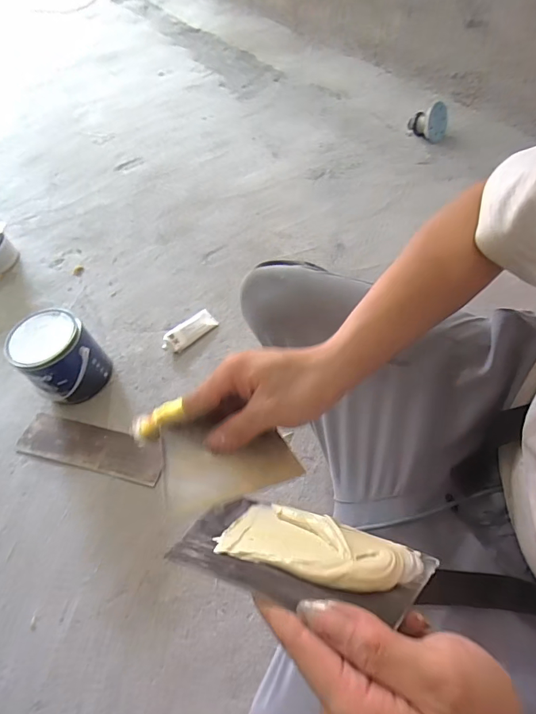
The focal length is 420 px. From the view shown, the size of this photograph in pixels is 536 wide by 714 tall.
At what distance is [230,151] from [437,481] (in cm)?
130.0

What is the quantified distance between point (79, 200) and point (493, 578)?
4.691ft

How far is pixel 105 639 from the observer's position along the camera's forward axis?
0.721 metres

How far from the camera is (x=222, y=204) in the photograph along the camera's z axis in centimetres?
128.8

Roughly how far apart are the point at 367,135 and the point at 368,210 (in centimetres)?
39.6

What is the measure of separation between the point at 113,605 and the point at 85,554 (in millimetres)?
106

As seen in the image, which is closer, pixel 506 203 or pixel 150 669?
pixel 506 203

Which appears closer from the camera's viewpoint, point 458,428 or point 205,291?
point 458,428

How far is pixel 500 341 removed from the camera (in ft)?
1.467

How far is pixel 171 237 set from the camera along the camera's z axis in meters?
1.223

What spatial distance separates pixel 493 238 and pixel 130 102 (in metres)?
1.734

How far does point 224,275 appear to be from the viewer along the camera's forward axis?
1106 mm

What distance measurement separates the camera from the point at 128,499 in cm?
84.0

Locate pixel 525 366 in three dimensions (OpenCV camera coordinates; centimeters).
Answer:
(28.8, 1.0, 44.8)

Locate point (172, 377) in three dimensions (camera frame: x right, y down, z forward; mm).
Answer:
(-211, 43, 978)

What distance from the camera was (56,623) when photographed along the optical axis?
744 mm

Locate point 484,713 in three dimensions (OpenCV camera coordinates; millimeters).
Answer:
(94, 154, 180)

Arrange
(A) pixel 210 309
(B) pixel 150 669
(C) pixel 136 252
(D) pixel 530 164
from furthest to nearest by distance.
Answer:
(C) pixel 136 252, (A) pixel 210 309, (B) pixel 150 669, (D) pixel 530 164

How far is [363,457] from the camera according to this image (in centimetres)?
45.8

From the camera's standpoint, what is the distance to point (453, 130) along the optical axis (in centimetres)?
136.2

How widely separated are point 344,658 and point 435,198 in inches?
48.82

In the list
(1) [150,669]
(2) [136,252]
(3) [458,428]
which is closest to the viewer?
(3) [458,428]

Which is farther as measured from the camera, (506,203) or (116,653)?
(116,653)
